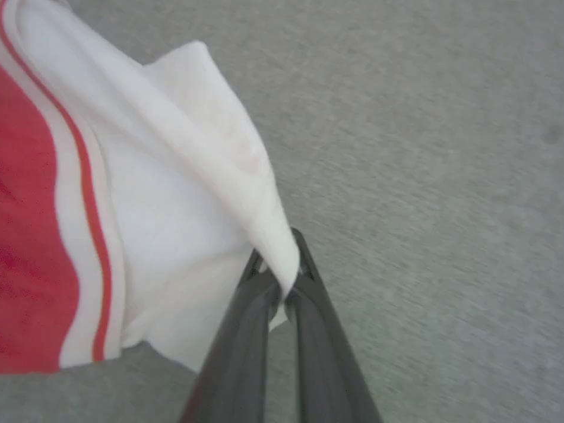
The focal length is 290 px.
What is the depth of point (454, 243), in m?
0.111
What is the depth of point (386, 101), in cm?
12.1
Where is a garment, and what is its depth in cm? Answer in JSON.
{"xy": [85, 207], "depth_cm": 9.9}
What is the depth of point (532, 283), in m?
0.112
